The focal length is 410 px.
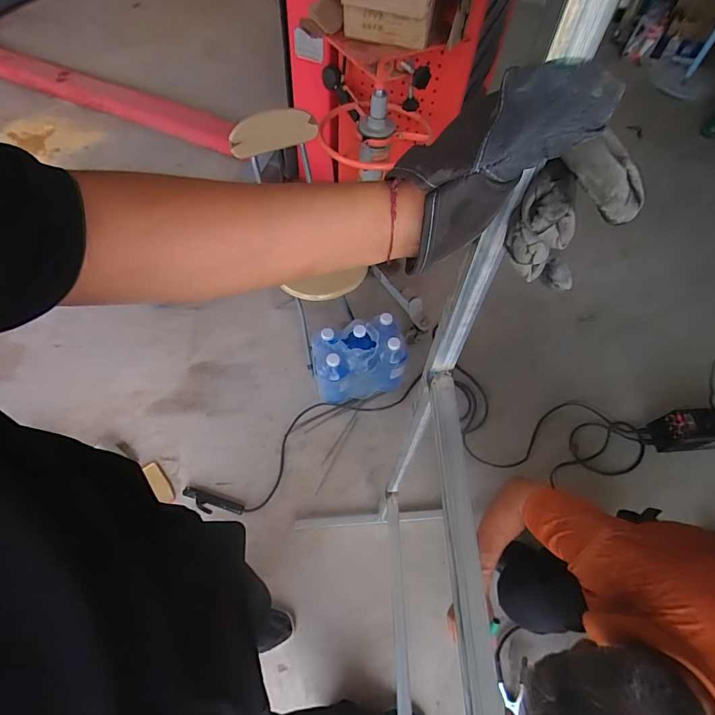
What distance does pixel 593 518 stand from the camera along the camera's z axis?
28.94 inches

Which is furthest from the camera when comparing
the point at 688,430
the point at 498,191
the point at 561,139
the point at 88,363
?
the point at 88,363

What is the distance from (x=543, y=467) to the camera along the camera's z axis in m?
1.313

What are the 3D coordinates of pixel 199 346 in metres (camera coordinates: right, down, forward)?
(-0.589, -0.042, 1.550)

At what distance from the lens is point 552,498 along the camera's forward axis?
83.1 centimetres

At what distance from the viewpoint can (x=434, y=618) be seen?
1.119m

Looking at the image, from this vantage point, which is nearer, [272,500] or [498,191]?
[498,191]

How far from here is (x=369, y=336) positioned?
4.239 ft

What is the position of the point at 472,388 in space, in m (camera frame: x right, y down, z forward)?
(0.420, 0.115, 1.513)

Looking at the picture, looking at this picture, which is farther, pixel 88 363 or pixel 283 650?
pixel 88 363

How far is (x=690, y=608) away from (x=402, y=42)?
129.6cm

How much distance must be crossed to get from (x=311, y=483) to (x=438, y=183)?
1.206 meters

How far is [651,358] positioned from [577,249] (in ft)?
1.776

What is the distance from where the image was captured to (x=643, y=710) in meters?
0.443

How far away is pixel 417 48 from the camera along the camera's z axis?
1057mm

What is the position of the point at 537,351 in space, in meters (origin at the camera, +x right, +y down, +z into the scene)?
(0.722, -0.023, 1.664)

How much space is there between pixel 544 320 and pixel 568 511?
109.9cm

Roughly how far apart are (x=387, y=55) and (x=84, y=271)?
106.9 centimetres

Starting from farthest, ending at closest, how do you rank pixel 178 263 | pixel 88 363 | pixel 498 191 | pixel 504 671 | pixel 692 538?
pixel 88 363 → pixel 504 671 → pixel 692 538 → pixel 178 263 → pixel 498 191

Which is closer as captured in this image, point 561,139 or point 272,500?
point 561,139

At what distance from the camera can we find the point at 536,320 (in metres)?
1.723

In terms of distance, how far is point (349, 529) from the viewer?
1.227 metres

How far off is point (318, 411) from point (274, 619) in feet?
1.969
